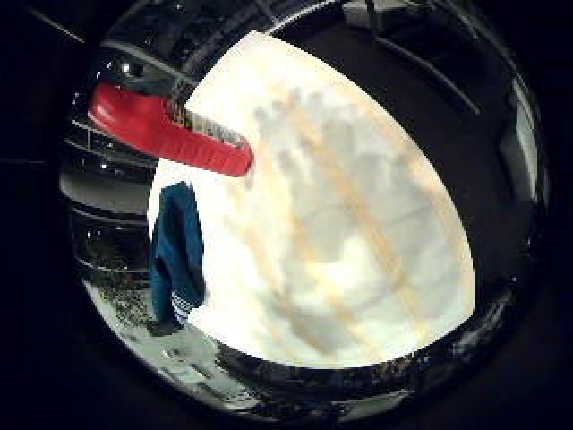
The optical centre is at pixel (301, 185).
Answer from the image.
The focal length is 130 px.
Camera-to-point at 233,194 range?
18.0 centimetres.

Say the depth of the point at 416,174.
9.7 centimetres.

depth from camera for the point at 382,113
11.6 centimetres.

Estimate the distance from the camera to the point at 292,137.
15.4 centimetres.

Checking: how far is the point at 382,113 from the point at 230,153?
16.5 centimetres.

What's the camera depth reading for the point at 230,267?
16.5 centimetres.

From this vantage point, how far off is the point at 230,153?
13.3 centimetres.

